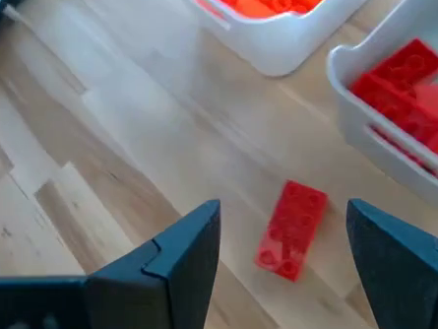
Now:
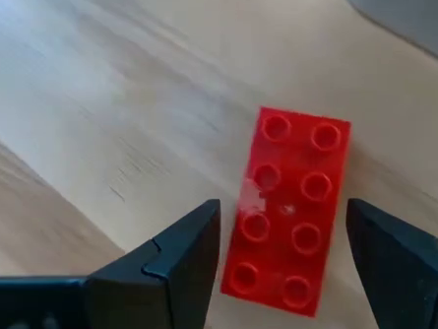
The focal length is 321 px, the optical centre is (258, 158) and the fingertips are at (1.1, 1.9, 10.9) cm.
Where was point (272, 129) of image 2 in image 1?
[290, 191]
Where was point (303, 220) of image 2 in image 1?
[296, 235]
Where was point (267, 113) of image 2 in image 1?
[289, 183]
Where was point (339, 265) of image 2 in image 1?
[313, 261]
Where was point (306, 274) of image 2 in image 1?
[294, 259]
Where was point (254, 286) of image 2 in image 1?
[270, 261]
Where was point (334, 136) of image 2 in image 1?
[317, 200]
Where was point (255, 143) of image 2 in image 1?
[281, 197]
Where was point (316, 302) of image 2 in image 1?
[296, 274]
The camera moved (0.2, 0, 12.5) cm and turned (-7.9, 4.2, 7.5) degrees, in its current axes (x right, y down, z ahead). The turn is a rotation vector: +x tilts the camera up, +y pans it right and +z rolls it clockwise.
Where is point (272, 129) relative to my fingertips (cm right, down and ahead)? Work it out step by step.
In image 1: (290, 191)
Lens distortion: small
Corrected for the turn = (290, 191) rotated by (7.9, -4.2, -7.5) degrees = (267, 144)
Disparity in y = 144 − 129 = 15 px
Pixels from centre = 144 − 158 = -14 px
Depth = (focal length × move down − pixels from centre × move ahead) / disparity = (321 × 0 − (-14) × 12.5) / 15 = (0 − (-175)) / 15 = 175 / 15 = 11.7 cm
Right of the camera = (x − centre x) × depth / focal length = (272 − 258) × 11.7 / 321 = 0.5 cm
Down from the camera = (y − centre y) × depth / focal length = (129 − 158) × 11.7 / 321 = -1.1 cm
Offset = (right, down, depth) − fingertips = (0.5, -1.1, 11.7) − (1.1, 1.9, 10.9) = (-0.6, -3.0, 0.8) cm
Is that point where the fingertips would close? no
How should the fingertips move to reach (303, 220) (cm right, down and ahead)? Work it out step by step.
In image 1: (296, 235)
Lens distortion: small
Corrected for the turn = (296, 235) rotated by (7.9, -4.2, -7.5) degrees = (278, 185)
Disparity in y = 185 − 220 = -35 px
Pixels from centre = 185 − 158 = 27 px
Depth = (focal length × move down − pixels from centre × move ahead) / disparity = (321 × 0 − 27 × 12.5) / (-35) = (0 − 337.5) / (-35) = -337.5 / (-35) = 9.6 cm
Right of the camera = (x − centre x) × depth / focal length = (303 − 258) × 9.6 / 321 = 1.3 cm
Down from the camera = (y − centre y) × depth / focal length = (220 − 158) × 9.6 / 321 = 1.9 cm
Offset = (right, down, depth) − fingertips = (1.3, 1.9, 9.6) − (1.1, 1.9, 10.9) = (0.2, 0.0, -1.3) cm
Is that point where the fingertips would close? yes
